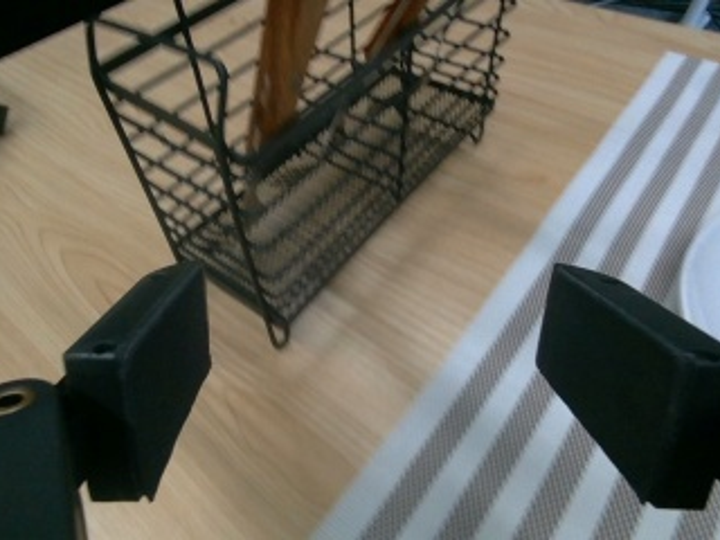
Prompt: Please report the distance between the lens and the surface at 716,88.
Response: 370 millimeters.

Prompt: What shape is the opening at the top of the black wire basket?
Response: Rectangular

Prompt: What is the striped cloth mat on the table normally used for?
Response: Protecting the table under dishes

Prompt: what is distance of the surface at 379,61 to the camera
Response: 174 millimeters.

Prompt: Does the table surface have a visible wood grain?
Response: Yes, it does

